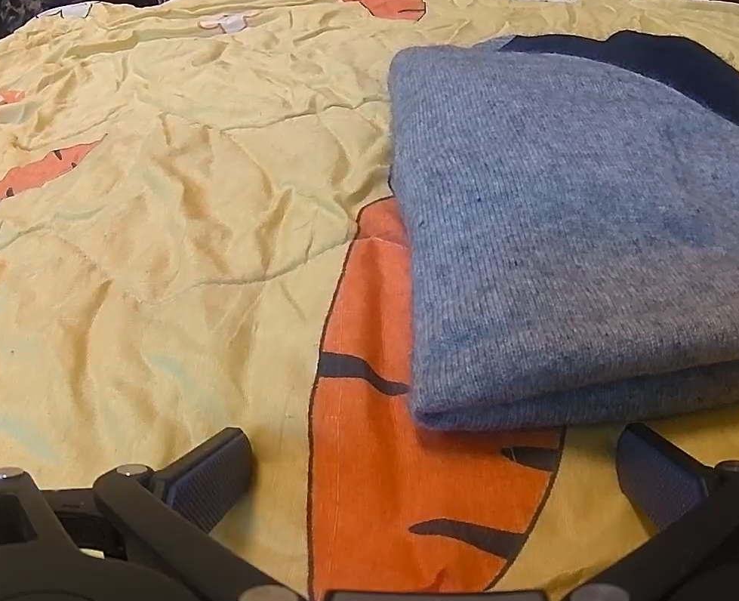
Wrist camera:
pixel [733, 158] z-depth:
19.0 cm
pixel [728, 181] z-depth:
18.4 cm
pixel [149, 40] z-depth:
48.5 cm
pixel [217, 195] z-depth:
24.7 cm
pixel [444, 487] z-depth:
13.7 cm
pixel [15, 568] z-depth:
5.9 cm
